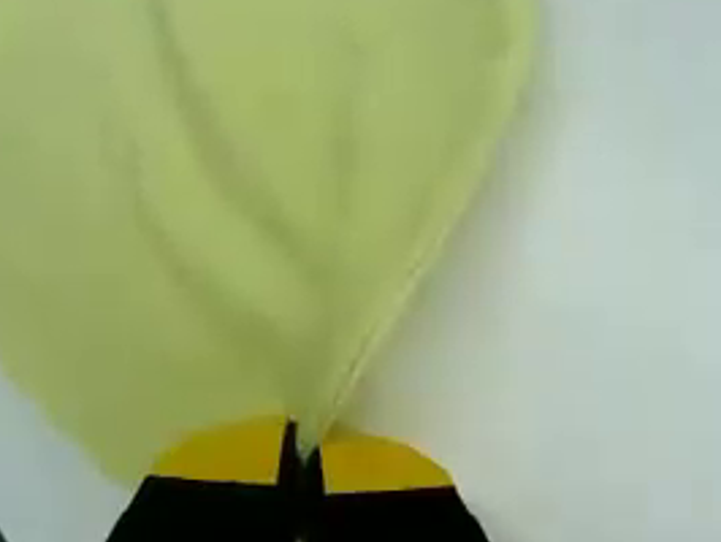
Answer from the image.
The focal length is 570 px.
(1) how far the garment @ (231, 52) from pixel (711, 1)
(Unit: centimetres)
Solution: 13.9cm
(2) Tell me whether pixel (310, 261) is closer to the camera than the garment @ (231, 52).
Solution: yes
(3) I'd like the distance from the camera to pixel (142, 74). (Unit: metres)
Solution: 0.176m
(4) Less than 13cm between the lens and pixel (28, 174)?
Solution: no
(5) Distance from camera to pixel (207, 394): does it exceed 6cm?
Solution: yes
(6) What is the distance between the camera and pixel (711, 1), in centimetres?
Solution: 11.6cm
